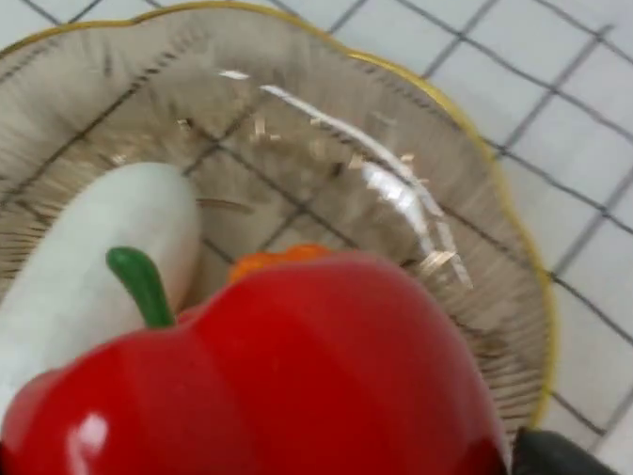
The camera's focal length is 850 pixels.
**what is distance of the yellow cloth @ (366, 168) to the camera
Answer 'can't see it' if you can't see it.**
can't see it

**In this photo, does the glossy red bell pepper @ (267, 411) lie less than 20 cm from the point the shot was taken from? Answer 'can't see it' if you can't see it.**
yes

